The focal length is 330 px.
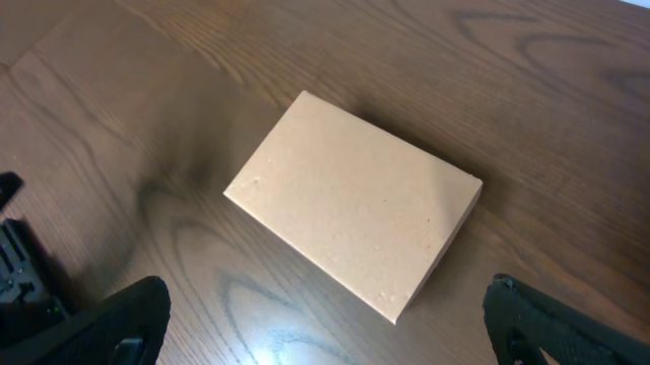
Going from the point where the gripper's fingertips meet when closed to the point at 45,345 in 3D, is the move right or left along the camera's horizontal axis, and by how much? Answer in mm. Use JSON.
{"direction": "left", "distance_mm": 51}

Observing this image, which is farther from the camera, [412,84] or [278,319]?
[412,84]

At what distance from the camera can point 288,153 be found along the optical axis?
319 mm

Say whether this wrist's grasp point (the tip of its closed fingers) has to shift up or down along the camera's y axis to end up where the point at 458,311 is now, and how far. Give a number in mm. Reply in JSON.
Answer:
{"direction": "down", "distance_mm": 96}

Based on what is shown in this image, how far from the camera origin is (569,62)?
386mm

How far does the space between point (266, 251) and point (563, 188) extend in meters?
0.334

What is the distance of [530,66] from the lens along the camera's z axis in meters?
0.396

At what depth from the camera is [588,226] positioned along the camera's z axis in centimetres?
32.4

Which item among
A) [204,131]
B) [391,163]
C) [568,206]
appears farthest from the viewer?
[204,131]

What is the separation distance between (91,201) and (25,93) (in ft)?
1.080

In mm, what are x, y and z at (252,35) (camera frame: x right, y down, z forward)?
(-112, -235, 530)

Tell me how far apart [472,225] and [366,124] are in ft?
0.529

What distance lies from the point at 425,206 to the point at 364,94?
0.219 metres

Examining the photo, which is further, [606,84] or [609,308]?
[606,84]

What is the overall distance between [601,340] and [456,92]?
0.393m

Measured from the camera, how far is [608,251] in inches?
12.34

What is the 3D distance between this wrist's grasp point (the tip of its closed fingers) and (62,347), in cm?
5.9

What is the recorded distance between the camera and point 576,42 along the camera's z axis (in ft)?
1.286

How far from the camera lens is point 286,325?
0.364 m

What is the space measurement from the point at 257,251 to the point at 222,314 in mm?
82

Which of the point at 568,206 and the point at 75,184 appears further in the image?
the point at 75,184

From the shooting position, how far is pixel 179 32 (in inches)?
22.77

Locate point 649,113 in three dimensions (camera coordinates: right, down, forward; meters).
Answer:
(0.346, -0.072, 0.346)

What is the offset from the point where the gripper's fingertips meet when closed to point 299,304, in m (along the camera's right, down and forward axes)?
(-0.025, 0.104, 0.273)

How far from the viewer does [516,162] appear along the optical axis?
0.363 m

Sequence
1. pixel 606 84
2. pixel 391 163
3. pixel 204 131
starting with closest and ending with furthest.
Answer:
1. pixel 391 163
2. pixel 606 84
3. pixel 204 131

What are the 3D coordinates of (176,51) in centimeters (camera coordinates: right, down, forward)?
(-25.1, -22.4, 56.4)
